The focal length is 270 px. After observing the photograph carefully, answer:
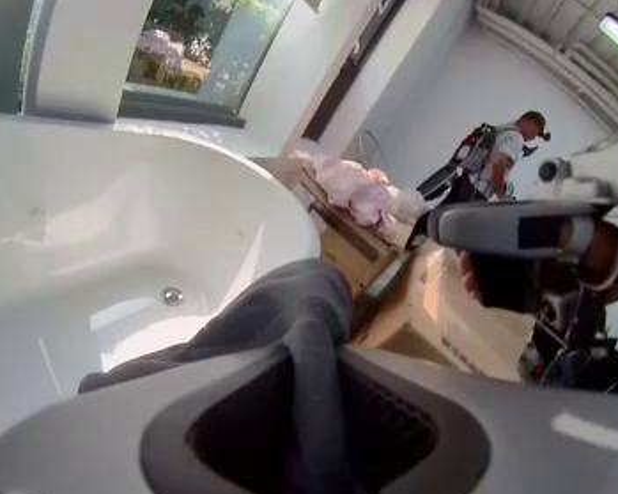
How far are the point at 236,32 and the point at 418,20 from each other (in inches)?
51.71

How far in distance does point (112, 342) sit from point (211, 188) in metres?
0.509

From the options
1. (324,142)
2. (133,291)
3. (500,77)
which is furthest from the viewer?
(500,77)

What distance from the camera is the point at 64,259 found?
54.3cm

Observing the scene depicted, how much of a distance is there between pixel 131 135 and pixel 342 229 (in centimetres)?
67.8

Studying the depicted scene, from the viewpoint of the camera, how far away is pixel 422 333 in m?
0.719

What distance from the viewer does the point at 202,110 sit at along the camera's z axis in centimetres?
103.9

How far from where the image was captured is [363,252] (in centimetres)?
87.6

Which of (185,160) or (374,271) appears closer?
(185,160)

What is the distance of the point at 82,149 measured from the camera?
1.470ft

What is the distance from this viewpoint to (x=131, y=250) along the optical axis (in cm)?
71.4

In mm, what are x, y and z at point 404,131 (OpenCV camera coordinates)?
(1090, -1280, 2742)

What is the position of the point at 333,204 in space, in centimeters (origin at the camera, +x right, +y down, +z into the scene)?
(8.3, -14.1, 87.8)

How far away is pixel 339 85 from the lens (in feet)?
5.586

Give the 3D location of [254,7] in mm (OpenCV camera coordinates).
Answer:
(-231, -1020, 865)

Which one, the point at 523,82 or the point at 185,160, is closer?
the point at 185,160

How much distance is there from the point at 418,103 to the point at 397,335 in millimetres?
2757

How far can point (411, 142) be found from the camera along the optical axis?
2.761 m

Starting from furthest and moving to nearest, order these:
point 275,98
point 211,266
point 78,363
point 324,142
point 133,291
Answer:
point 324,142
point 275,98
point 211,266
point 133,291
point 78,363

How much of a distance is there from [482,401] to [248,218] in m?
0.775

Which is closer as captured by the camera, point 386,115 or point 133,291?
point 133,291

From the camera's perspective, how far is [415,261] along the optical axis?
1.116 metres

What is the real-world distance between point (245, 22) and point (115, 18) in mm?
764
